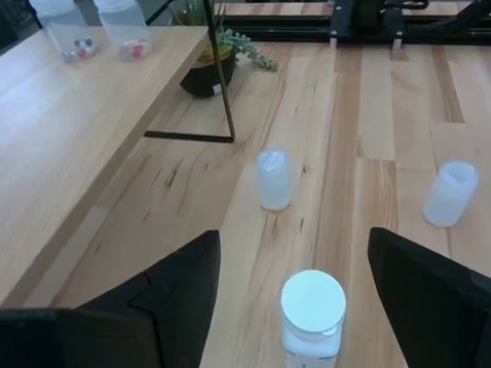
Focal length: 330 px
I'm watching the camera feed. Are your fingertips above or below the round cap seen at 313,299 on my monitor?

Above.

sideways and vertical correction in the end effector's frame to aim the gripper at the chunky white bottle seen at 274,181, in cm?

Right by 0.1 centimeters; down by 5.0 centimeters.

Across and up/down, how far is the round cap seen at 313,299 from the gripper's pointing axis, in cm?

Right by 2.0 centimeters; down by 7.7 centimeters.

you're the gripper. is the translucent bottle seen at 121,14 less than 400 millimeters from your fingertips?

Yep.

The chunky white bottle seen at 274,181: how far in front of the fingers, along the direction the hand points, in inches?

Approx. 8.3 inches.

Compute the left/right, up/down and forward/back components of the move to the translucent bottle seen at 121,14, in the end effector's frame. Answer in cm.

Left by 13.1 centimeters; up by 9.7 centimeters; forward by 21.7 centimeters.

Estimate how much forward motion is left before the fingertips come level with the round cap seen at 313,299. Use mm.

Approx. 69 millimeters.

